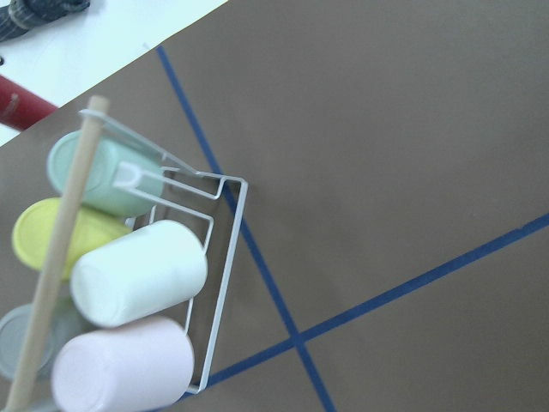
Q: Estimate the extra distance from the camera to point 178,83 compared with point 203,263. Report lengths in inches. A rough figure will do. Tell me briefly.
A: About 6 in.
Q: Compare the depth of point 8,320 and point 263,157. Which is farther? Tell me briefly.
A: Point 263,157.
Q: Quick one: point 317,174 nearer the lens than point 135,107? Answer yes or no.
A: Yes
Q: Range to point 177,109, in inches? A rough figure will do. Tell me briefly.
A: 19 in from the camera.
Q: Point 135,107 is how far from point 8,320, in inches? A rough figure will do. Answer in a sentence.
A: I get 11 in.
